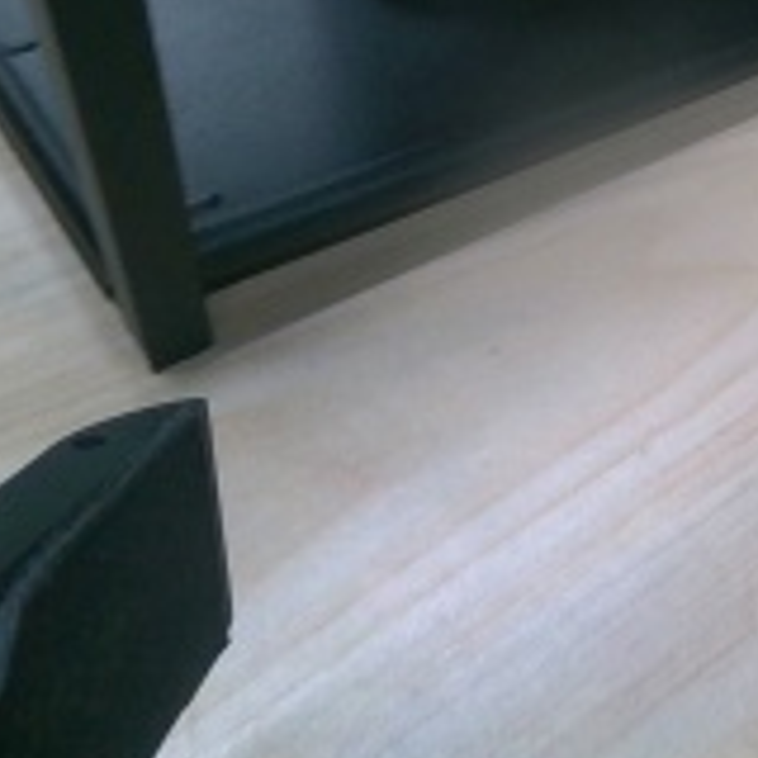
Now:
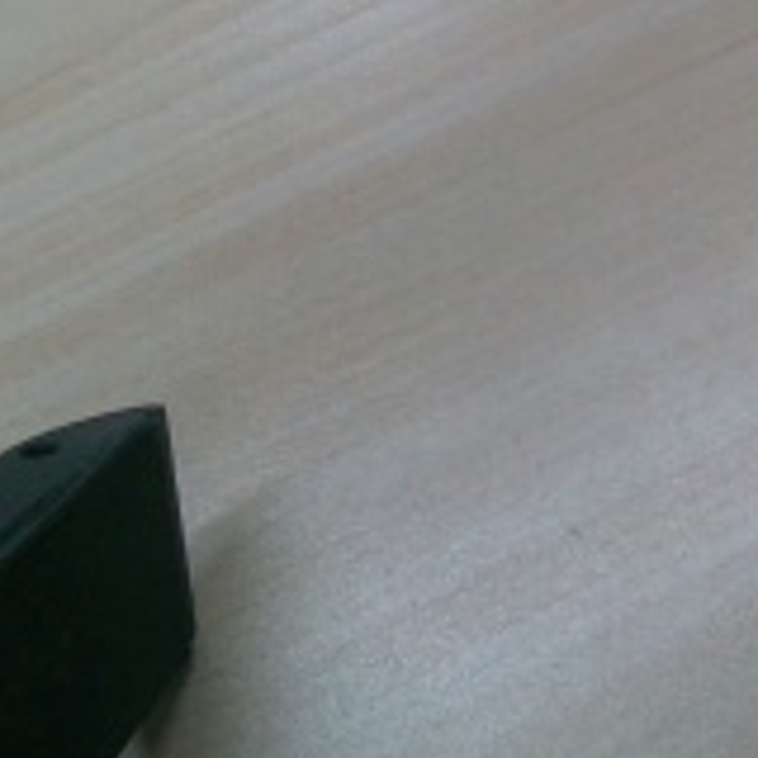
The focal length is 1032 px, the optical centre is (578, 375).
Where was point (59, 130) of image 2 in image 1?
out of view
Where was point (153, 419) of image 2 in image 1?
on the gripper
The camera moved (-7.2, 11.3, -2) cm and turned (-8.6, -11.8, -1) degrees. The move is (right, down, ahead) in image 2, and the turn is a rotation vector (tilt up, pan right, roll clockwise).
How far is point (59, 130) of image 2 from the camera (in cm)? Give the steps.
In image 1: out of view, so can't triangulate
Depth ≈ 13.3 cm
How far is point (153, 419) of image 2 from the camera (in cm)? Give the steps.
In image 1: it moves with the camera, so can't triangulate
Depth ≈ 8.3 cm
